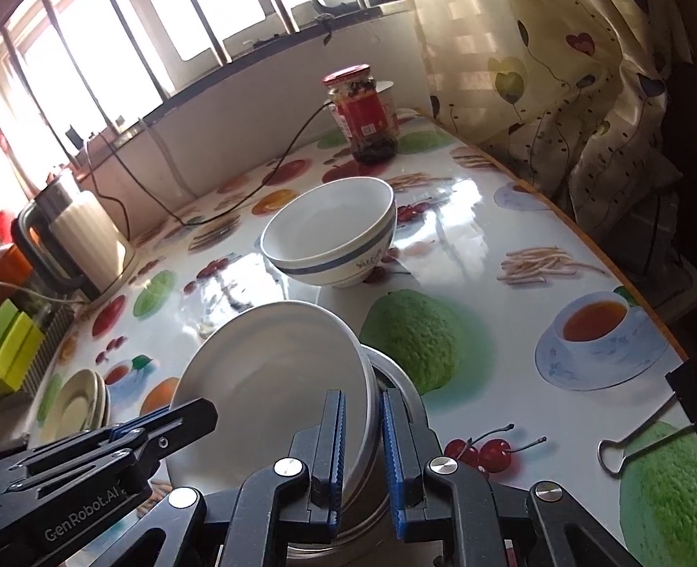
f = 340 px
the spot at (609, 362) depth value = 154 mm
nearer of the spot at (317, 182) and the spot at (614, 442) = the spot at (614, 442)
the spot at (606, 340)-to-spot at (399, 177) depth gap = 236 mm
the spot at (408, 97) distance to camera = 601 mm
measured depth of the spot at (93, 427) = 233 mm
